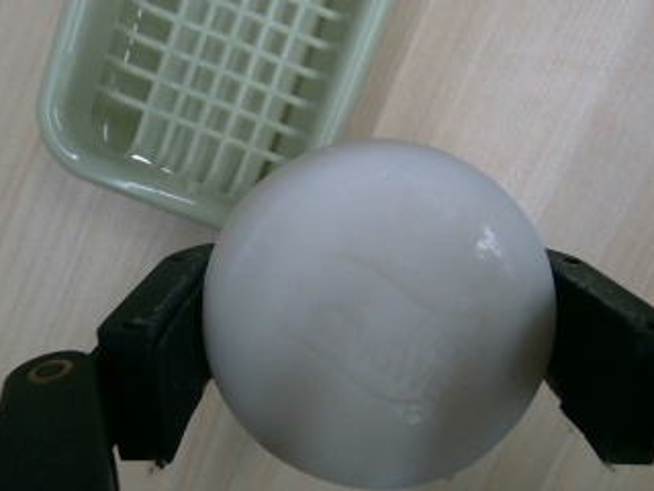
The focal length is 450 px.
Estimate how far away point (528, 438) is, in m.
0.181
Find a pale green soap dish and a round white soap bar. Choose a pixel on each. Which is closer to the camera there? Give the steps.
Pale green soap dish: at (197, 88), depth ≈ 14.5 cm
Round white soap bar: at (379, 307), depth ≈ 7.3 cm
Depths: 7.3 < 14.5
Answer: round white soap bar
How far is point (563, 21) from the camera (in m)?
0.158
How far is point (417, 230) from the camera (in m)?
0.072
